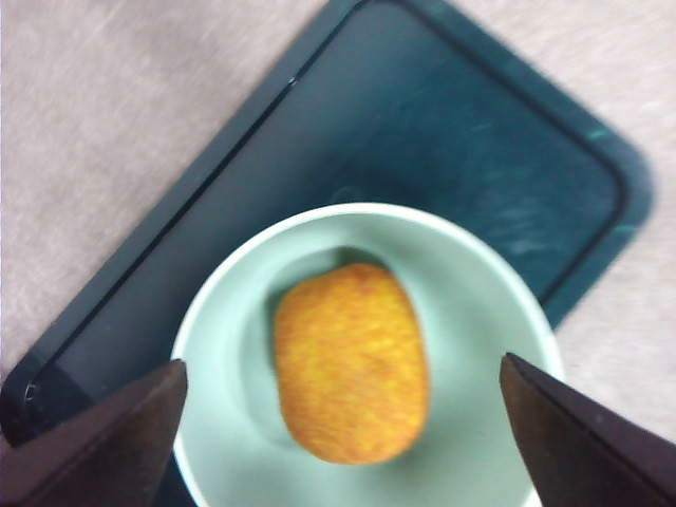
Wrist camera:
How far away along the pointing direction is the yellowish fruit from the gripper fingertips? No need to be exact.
3 cm or so.
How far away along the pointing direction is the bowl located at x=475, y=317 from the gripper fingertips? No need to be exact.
5 cm or so.
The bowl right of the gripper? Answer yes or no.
Yes
